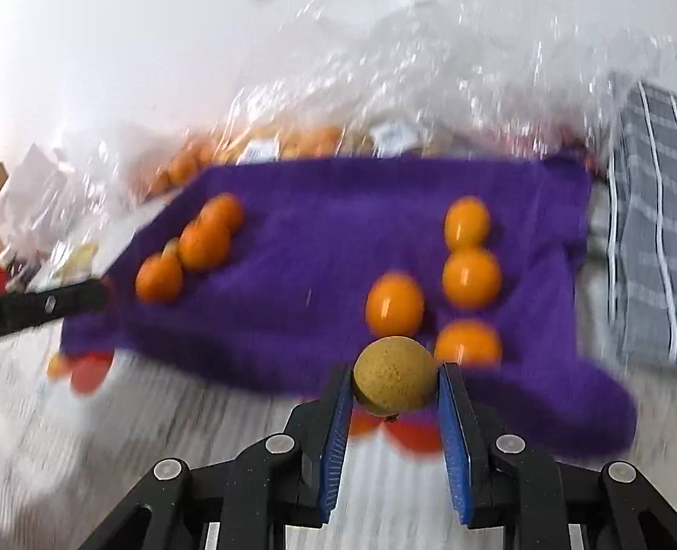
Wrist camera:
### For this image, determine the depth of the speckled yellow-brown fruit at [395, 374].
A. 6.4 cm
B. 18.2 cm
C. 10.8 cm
C. 10.8 cm

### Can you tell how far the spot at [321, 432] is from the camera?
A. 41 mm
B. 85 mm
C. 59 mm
B. 85 mm

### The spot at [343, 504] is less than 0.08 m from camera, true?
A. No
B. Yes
A. No

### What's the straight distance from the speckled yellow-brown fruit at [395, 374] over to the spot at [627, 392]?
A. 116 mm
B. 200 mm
A. 116 mm

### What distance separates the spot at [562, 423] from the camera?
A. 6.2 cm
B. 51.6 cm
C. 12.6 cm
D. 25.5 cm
C. 12.6 cm

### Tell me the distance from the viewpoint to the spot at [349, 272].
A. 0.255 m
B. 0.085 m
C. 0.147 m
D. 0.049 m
A. 0.255 m

